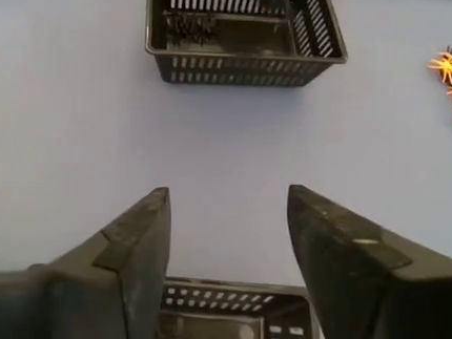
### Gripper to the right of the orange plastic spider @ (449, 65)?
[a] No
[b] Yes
a

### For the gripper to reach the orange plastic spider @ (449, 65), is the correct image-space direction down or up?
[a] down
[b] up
b

